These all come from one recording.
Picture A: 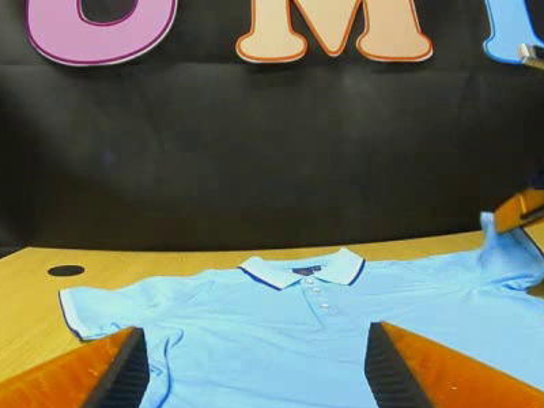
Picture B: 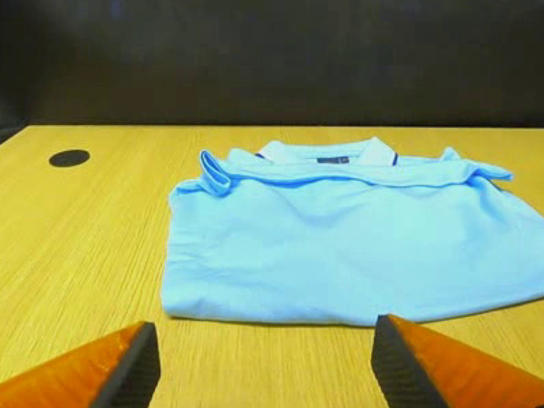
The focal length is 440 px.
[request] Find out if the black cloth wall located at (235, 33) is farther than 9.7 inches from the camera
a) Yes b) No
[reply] a
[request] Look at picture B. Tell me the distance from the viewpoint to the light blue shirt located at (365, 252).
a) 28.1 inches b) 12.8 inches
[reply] b
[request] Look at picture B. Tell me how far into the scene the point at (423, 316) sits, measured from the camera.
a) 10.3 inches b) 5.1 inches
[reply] a
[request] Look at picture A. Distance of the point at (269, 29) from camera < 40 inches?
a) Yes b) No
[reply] a
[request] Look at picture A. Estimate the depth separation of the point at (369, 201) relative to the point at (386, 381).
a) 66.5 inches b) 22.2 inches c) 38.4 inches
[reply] b
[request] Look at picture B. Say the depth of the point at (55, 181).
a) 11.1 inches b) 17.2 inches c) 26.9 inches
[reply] b
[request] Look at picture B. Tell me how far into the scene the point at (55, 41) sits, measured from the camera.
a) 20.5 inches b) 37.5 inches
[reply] a
